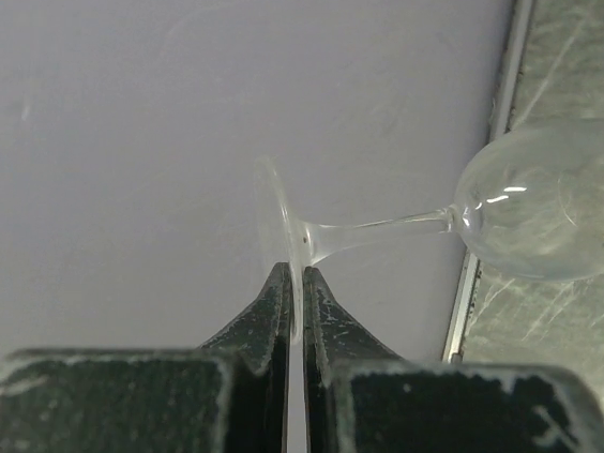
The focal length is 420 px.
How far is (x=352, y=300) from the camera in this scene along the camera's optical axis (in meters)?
0.377

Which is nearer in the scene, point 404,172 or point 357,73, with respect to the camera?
point 357,73

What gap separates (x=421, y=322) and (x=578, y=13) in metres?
0.337

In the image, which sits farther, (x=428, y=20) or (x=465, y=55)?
(x=465, y=55)

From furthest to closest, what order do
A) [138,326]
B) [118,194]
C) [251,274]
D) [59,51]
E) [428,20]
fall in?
[428,20]
[251,274]
[138,326]
[118,194]
[59,51]

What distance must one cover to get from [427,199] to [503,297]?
0.420 ft

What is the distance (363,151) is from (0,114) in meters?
0.243

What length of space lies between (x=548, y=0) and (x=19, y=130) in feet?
1.503

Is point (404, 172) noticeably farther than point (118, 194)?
Yes

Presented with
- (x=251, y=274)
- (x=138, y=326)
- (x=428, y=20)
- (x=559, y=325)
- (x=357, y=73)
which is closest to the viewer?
(x=138, y=326)

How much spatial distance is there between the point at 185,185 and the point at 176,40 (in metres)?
0.082

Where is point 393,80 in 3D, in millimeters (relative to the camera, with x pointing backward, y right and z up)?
(-349, 77, 122)

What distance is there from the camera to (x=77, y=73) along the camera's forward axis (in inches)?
8.01

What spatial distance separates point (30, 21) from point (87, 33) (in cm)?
2.4

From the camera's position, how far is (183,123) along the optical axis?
0.243 metres

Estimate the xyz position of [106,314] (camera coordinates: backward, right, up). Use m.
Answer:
(-0.238, -0.111, -0.050)

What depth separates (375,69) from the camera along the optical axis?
0.332 m

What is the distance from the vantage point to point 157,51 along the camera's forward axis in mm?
225

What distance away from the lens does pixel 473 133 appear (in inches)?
17.51

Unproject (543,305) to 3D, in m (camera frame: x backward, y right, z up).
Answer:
(-0.398, 0.230, -0.076)

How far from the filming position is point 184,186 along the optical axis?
0.252 m

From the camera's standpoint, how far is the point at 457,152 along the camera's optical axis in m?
0.431

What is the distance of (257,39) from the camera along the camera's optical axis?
0.261 meters
